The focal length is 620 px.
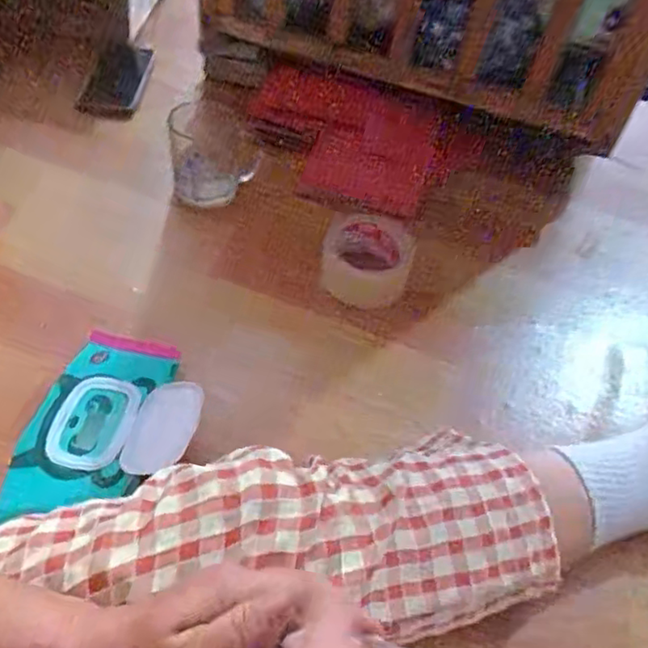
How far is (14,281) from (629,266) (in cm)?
71.6

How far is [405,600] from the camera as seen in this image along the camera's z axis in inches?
15.94

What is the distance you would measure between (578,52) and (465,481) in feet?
1.317

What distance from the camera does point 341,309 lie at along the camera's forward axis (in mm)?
691

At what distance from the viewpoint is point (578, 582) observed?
508 millimetres

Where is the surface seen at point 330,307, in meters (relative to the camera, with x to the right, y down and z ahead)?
(0.008, -0.018, 0.695)

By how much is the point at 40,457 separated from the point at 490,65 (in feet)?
1.792

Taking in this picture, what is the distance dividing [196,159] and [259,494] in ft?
1.544

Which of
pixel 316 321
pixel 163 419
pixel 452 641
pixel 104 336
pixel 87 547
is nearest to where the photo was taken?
pixel 87 547

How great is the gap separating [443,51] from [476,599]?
517 millimetres

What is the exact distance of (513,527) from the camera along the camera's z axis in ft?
1.439

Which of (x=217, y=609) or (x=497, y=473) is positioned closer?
(x=217, y=609)

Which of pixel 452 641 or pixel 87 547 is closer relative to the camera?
pixel 87 547

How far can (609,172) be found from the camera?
0.843 m

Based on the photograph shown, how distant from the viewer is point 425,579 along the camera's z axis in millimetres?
409

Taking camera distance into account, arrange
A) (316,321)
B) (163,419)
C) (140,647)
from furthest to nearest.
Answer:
(316,321)
(163,419)
(140,647)

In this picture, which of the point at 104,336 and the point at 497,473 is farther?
the point at 104,336

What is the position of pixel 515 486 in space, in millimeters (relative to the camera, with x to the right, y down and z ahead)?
(141, 119, 457)

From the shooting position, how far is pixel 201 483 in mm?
384

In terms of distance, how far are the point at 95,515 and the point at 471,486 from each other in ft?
0.832

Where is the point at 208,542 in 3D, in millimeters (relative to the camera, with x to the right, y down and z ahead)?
(-66, 125, 357)

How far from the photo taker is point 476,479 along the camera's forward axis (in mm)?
453

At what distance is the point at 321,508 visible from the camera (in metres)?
0.393
